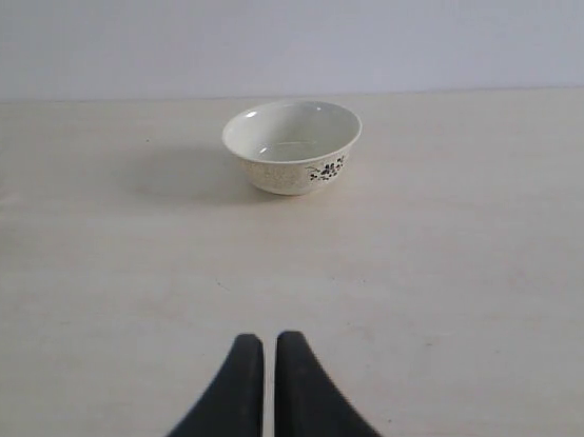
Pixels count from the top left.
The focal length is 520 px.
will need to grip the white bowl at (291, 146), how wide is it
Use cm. 11.2cm.
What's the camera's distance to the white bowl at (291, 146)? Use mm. 524mm.
